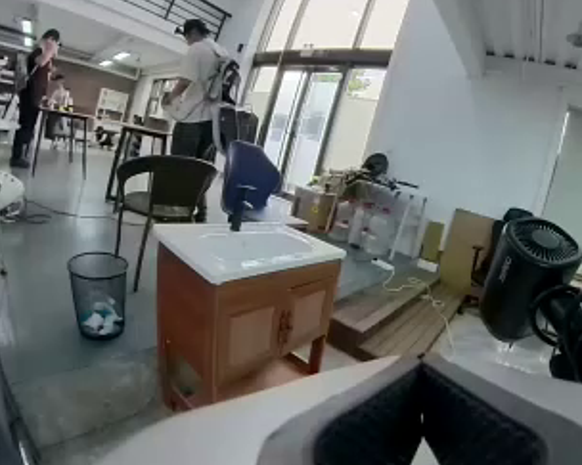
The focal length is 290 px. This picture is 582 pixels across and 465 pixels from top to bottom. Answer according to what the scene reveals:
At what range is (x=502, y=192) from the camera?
2.490 meters

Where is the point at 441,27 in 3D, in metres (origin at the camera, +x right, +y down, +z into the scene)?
(1.689, -2.653, 2.791)

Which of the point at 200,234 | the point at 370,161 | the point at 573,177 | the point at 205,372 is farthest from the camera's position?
the point at 370,161

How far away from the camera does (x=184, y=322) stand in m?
0.951

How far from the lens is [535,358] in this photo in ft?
5.441

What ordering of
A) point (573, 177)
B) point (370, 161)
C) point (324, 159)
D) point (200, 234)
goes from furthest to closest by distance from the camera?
point (324, 159) > point (370, 161) > point (573, 177) > point (200, 234)

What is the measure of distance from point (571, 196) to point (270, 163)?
300.2 centimetres

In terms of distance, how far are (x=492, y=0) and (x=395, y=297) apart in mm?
2683

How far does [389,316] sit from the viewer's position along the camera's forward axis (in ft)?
6.356

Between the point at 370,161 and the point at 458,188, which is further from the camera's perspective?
the point at 370,161

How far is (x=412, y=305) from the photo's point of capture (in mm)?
2266

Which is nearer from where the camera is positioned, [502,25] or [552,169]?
[502,25]

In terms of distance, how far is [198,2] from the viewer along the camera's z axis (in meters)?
5.420

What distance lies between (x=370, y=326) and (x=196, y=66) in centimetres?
233.4

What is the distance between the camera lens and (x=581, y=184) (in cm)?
193.8

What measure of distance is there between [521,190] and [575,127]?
3.233 ft

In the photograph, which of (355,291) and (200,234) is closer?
(200,234)

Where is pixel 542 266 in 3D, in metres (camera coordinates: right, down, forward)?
(0.183, 0.032, 0.160)

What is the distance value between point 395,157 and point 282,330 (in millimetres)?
2959

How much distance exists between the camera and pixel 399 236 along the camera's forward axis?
2.883 metres

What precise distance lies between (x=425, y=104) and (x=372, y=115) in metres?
0.935

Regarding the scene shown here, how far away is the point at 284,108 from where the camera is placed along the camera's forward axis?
16.634ft

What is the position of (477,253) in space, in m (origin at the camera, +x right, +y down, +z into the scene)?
(1.889, 0.261, 2.561)
